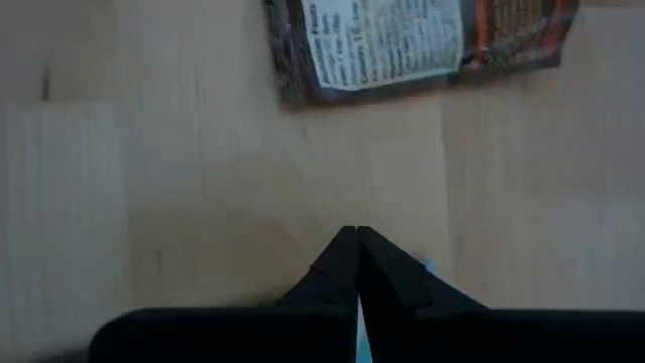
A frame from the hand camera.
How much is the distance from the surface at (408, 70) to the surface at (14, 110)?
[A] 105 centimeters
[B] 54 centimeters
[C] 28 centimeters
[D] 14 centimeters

D

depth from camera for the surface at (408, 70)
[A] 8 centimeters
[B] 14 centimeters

B

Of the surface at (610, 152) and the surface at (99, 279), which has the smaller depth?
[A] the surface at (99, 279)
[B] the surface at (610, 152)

A

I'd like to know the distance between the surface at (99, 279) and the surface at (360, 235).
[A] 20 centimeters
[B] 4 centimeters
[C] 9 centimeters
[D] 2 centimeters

C

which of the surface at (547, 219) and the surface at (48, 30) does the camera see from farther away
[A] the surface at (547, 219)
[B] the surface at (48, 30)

A

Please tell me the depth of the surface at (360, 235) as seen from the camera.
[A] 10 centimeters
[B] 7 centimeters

A

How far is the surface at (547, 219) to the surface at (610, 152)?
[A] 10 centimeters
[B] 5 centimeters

B

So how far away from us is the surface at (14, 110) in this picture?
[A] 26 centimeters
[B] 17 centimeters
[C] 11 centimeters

C

